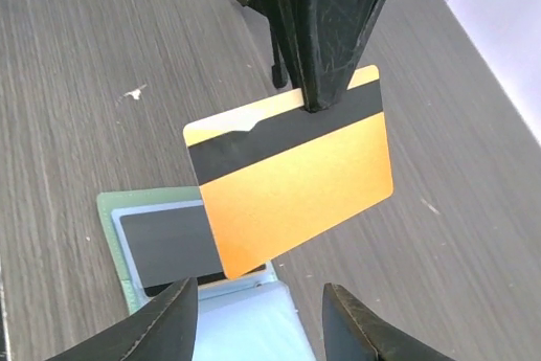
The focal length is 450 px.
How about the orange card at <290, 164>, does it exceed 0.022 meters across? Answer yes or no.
yes
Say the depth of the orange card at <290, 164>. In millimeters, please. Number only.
155
